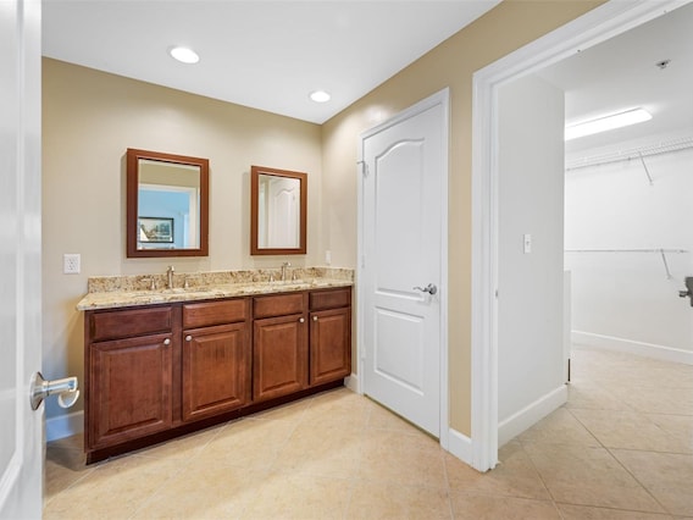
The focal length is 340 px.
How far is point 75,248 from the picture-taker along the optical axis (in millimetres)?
2339

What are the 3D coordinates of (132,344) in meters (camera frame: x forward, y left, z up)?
(2.01, 1.23, -0.49)

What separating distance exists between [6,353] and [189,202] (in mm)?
2415

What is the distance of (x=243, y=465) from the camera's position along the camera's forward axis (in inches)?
75.6

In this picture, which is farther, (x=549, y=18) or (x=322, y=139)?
(x=322, y=139)

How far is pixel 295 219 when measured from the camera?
10.5 feet

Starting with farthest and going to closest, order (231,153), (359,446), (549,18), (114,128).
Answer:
(231,153)
(114,128)
(359,446)
(549,18)

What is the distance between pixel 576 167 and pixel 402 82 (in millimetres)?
3093

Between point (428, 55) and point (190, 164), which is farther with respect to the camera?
point (190, 164)

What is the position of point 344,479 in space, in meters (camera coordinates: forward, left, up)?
(1.79, 0.01, -1.15)

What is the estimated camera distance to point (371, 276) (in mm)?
2706

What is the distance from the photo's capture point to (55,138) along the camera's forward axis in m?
2.28

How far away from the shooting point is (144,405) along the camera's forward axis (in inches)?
80.5

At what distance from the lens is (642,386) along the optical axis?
2.87 metres

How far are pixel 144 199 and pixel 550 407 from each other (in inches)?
131

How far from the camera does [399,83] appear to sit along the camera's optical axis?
242cm

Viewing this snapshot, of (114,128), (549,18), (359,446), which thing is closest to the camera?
(549,18)

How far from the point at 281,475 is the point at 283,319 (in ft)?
3.39

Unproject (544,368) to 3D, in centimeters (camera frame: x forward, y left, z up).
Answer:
(239, -143, -78)

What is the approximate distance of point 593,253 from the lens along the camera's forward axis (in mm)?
4092

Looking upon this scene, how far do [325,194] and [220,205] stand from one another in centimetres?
96

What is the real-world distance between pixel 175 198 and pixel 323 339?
158 centimetres
